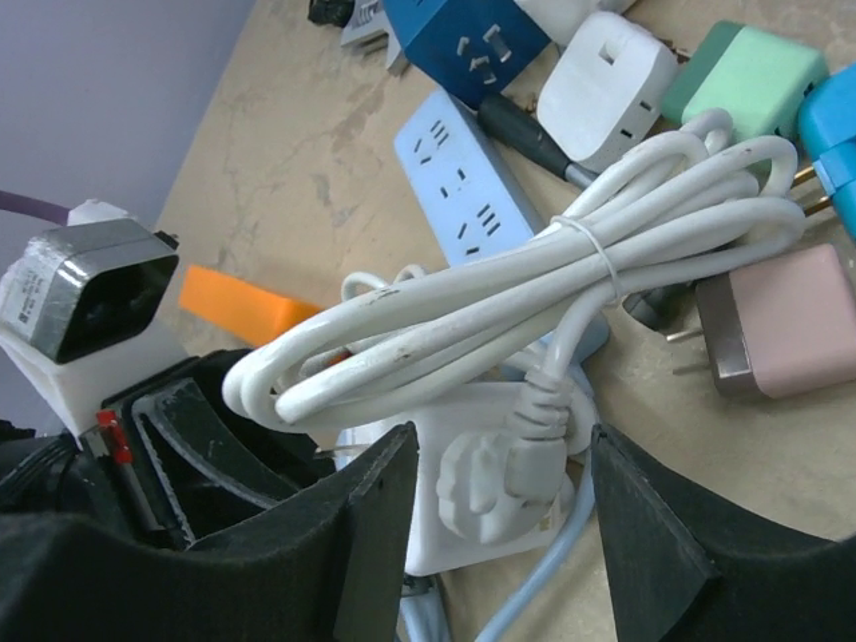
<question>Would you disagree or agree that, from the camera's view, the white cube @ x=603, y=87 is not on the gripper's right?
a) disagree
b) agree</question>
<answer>a</answer>
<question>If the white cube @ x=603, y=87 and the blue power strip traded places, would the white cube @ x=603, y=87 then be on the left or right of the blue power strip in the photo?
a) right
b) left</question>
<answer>b</answer>
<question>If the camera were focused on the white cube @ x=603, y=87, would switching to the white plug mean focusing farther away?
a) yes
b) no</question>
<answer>b</answer>
